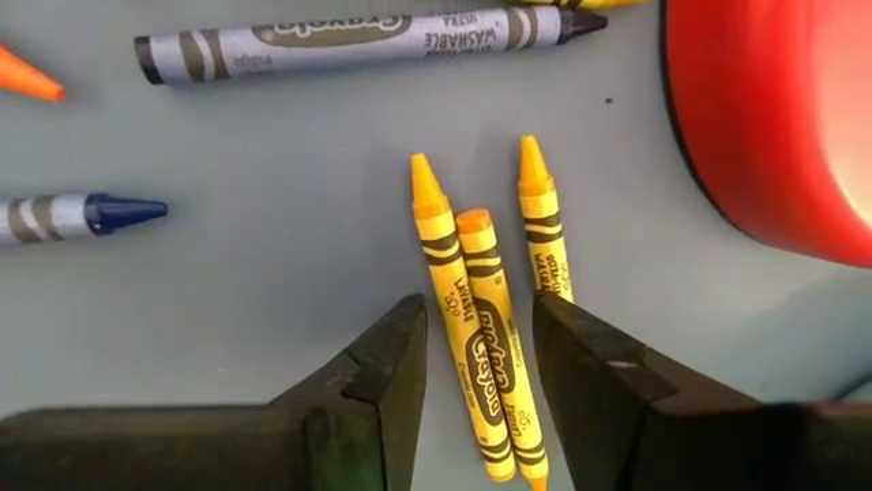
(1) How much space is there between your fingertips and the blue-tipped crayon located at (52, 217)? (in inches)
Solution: 3.4
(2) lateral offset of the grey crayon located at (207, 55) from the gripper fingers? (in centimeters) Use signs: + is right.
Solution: -5.0
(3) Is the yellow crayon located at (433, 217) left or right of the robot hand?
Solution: left
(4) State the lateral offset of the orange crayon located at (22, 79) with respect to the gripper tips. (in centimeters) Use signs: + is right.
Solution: -7.8
